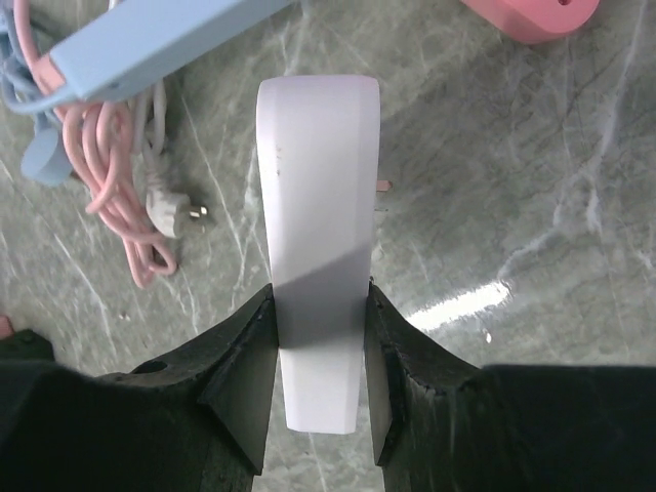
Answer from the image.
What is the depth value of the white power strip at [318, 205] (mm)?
110 mm
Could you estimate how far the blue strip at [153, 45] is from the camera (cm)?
20.0 cm
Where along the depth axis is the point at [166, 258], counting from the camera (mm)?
344 mm
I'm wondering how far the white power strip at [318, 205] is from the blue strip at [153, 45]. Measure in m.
0.154 m
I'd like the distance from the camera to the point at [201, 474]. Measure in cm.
7.2 cm
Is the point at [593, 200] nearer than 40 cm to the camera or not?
yes
